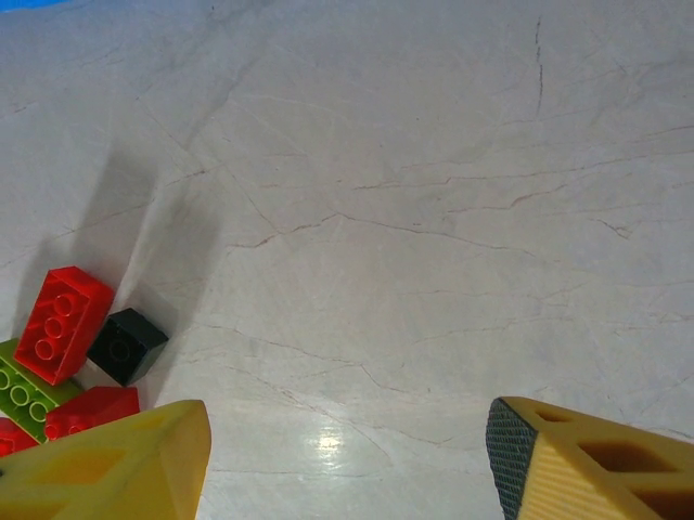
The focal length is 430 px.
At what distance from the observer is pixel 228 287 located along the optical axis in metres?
0.251

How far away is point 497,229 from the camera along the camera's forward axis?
0.221 m

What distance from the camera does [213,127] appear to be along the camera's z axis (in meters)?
0.240

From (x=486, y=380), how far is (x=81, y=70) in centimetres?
29.4

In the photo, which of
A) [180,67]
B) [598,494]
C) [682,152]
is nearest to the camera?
[598,494]

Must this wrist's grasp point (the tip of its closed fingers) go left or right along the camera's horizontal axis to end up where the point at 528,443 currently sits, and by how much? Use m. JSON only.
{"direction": "right", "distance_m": 0.031}

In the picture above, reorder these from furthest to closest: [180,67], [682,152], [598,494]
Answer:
[180,67]
[682,152]
[598,494]

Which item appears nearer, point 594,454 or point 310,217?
point 594,454

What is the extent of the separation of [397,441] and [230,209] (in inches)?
6.49

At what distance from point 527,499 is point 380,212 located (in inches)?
6.69

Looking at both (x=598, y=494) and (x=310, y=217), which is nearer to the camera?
(x=598, y=494)

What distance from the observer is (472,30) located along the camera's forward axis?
211 millimetres

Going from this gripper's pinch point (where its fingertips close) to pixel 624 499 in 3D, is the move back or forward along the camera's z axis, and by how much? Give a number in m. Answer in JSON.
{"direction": "back", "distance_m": 0.039}

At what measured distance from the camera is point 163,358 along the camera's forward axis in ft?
0.870

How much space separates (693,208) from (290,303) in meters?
0.210

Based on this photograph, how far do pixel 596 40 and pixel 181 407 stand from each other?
236mm

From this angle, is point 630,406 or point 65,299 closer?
point 630,406

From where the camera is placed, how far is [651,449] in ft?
0.218

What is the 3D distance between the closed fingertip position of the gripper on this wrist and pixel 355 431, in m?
0.169

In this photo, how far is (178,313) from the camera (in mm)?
259

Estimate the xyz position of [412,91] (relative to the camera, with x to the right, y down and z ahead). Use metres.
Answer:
(0.037, -0.088, 0.219)

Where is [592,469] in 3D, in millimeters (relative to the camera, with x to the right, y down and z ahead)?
(36, 30, 61)

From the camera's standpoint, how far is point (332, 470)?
10.03 inches

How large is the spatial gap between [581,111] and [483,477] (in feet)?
0.663

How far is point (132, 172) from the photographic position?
0.253 m

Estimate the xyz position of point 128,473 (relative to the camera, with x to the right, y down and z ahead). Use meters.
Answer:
(-0.031, 0.031, 0.062)

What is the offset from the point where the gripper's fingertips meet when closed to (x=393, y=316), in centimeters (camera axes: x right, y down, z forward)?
(2.7, -0.4, 14.3)
